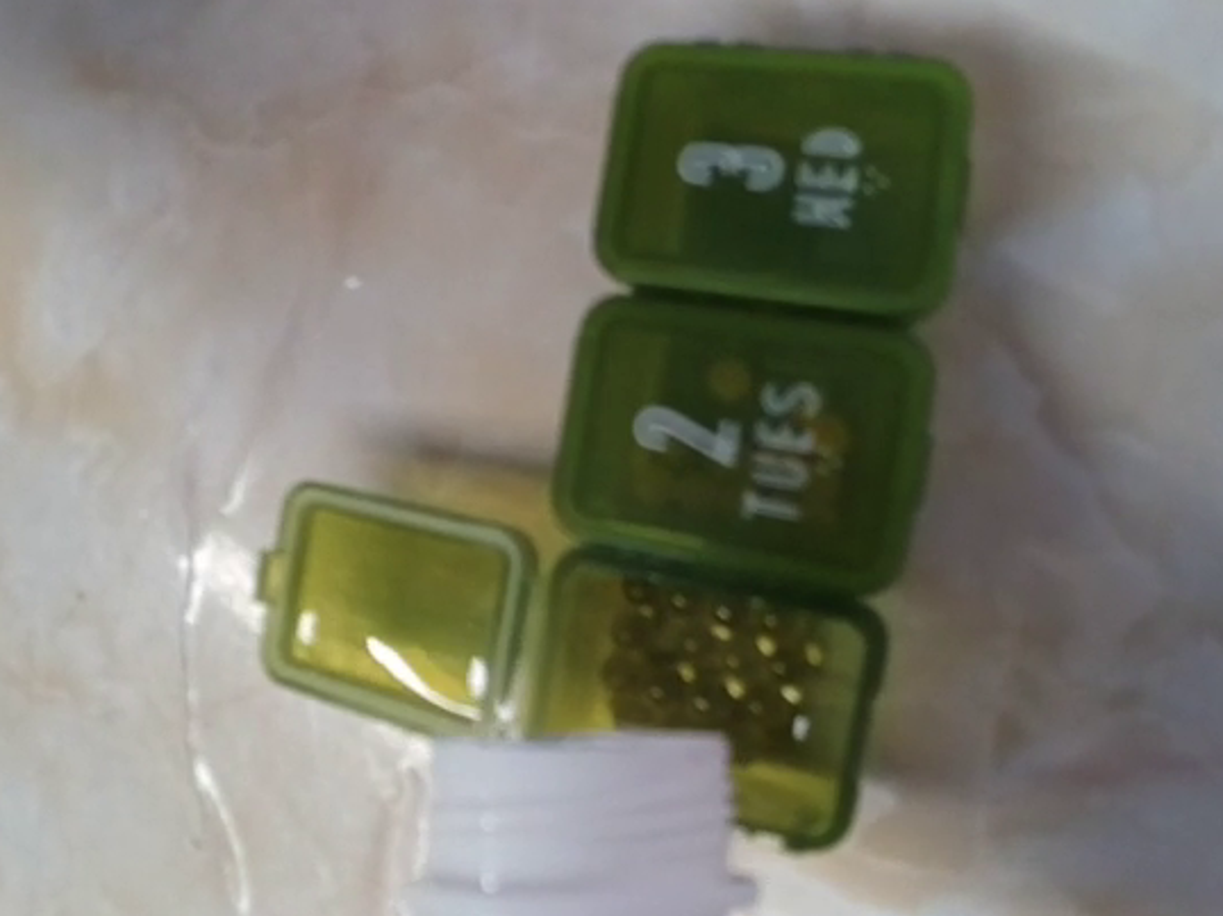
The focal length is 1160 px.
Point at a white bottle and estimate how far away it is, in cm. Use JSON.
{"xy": [571, 846], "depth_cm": 8.0}
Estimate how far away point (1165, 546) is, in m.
0.128
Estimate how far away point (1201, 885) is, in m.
0.123
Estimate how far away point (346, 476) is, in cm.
17.2
